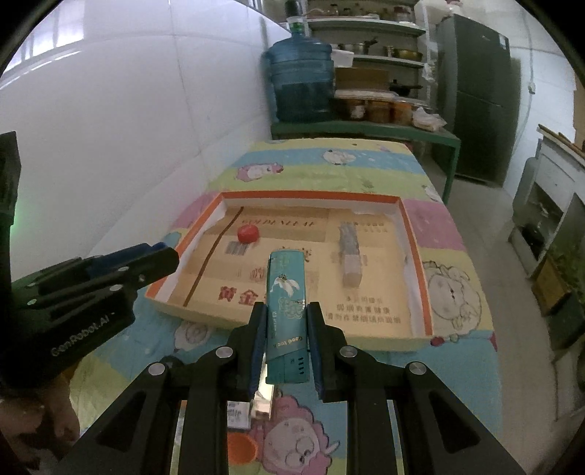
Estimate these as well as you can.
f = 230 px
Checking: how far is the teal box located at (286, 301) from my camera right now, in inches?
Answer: ~4.9 inches
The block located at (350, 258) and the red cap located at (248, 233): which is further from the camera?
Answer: the red cap
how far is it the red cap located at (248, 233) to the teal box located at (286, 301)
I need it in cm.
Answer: ~19.0 centimeters
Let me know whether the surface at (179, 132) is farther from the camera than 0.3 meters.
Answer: yes
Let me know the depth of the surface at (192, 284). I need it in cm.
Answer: ~26.6 centimeters
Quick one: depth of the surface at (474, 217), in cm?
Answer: ~109.9 centimeters
